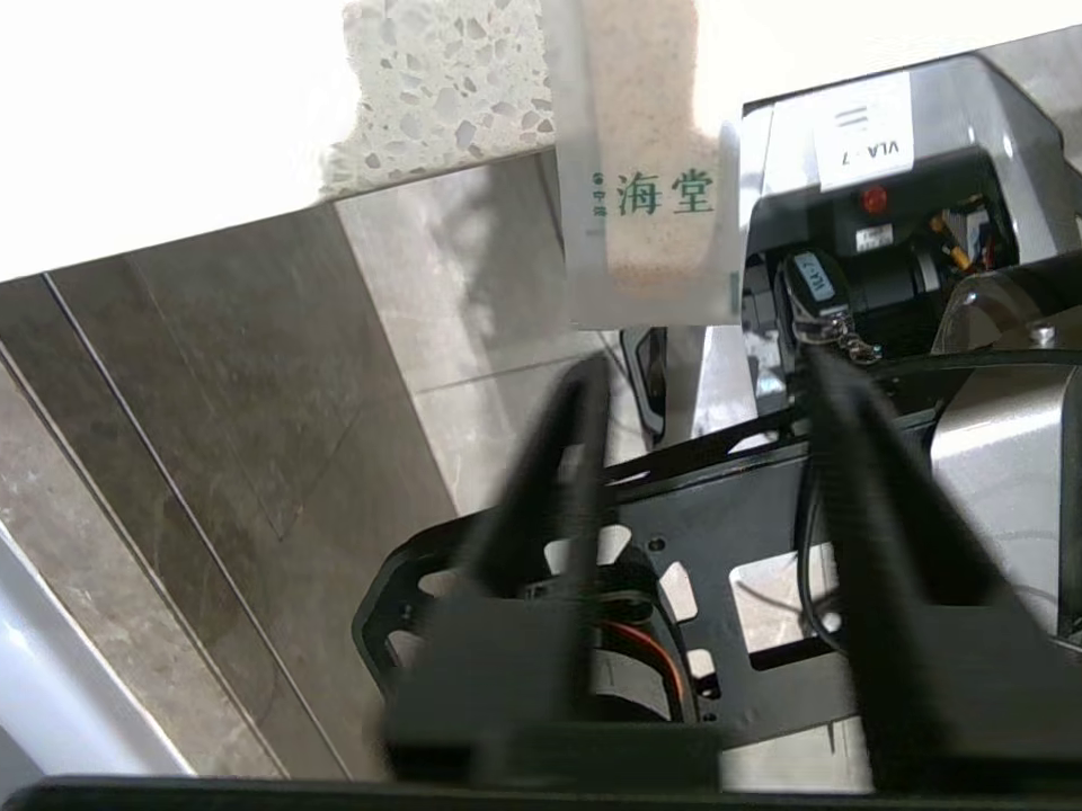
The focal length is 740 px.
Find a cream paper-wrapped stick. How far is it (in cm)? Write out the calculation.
Position in the image: (643, 52)
Endpoints: (558, 164), (737, 160)
Apparent size = √((737 - 558)² + (164 - 160)²) = 179 px
Physical size ≈ 3.7 cm
Distance from the camera = focal length × physical size / apparent size = 740 × 3.7 / 179 = 15.3 cm
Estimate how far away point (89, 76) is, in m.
0.14
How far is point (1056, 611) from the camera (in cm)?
31.1
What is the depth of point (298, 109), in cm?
14.1
